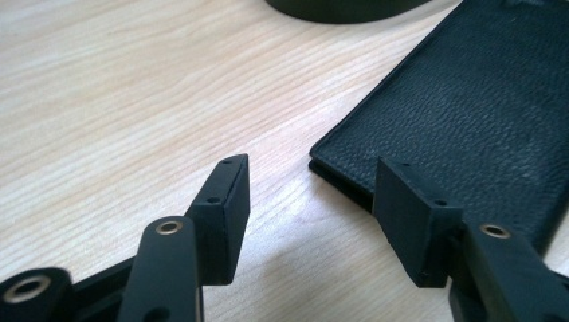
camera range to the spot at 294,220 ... 13.2 centimeters
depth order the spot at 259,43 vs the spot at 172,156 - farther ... the spot at 259,43
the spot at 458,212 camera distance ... 6.8 centimeters
